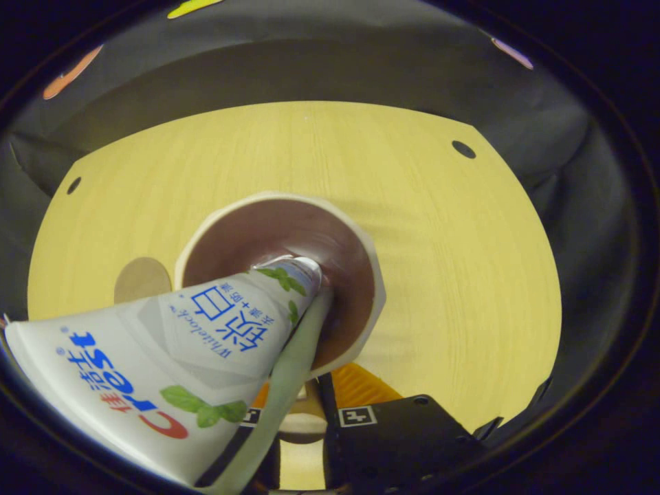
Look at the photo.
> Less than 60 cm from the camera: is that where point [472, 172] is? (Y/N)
Y.
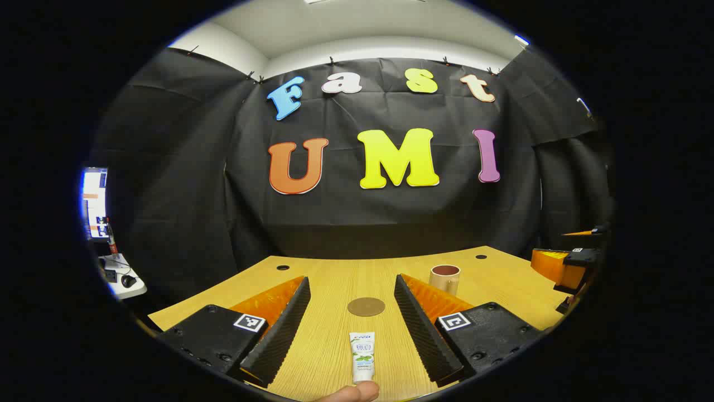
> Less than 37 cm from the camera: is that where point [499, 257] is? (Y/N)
N.
